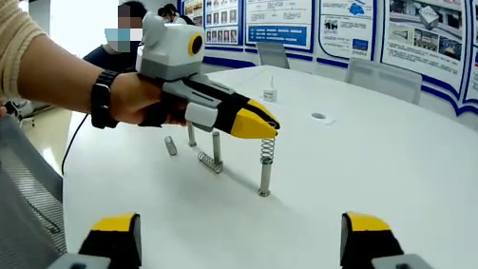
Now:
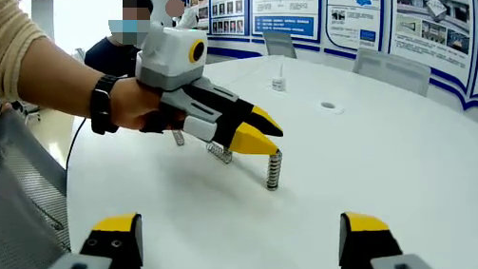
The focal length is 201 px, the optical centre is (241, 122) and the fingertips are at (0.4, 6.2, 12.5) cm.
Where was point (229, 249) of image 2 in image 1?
[224, 253]
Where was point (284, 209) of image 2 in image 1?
[279, 216]
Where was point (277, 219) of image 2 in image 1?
[271, 225]
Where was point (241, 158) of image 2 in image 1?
[233, 163]
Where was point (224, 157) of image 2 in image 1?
[215, 167]
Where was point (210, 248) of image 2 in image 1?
[205, 252]
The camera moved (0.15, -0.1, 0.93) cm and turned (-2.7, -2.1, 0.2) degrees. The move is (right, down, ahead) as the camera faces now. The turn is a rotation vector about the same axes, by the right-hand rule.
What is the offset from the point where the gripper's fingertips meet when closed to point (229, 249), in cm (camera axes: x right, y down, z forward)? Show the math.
Same point in image 1: (224, 253)
Lens distortion: too large to triangulate
Estimated depth ≈ 17.0 cm
Right of the camera ≈ -1.2 cm
Down from the camera ≈ 12.6 cm
Offset = (right, down, depth) − fingertips = (-1.2, 12.6, 17.0) − (0.4, 6.2, 12.5) = (-1.6, 6.4, 4.5) cm
Between the fingers? no
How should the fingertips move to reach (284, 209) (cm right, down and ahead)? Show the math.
Same point in image 1: (279, 216)
Lens distortion: too large to triangulate
Estimated depth ≈ 21.6 cm
Right of the camera ≈ 5.1 cm
Down from the camera ≈ 10.2 cm
Offset = (right, down, depth) − fingertips = (5.1, 10.2, 21.6) − (0.4, 6.2, 12.5) = (4.7, 4.0, 9.1) cm
Between the fingers? no
